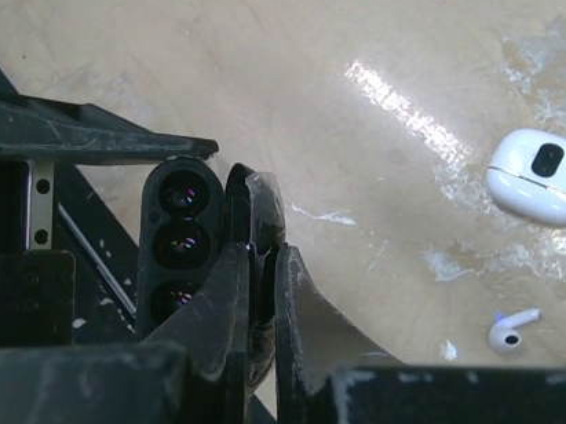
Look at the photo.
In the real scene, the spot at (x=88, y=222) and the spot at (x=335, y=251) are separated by 20.6cm, point to point.
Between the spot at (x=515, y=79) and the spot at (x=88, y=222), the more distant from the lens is the spot at (x=88, y=222).
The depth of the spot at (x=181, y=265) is 15.7cm.
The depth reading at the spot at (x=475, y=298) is 30.8cm.
